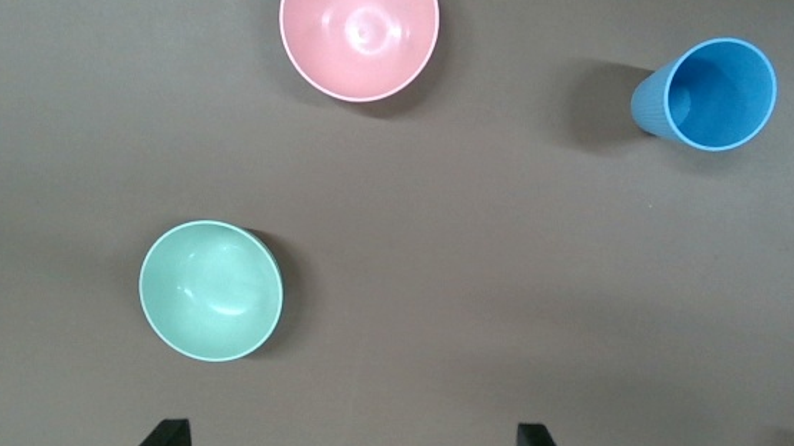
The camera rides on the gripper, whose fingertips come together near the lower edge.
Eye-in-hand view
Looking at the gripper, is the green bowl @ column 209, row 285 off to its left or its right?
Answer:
left
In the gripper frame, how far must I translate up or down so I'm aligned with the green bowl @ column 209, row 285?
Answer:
down 0.038 m
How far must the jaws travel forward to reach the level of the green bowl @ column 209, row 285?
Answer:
0.397 m
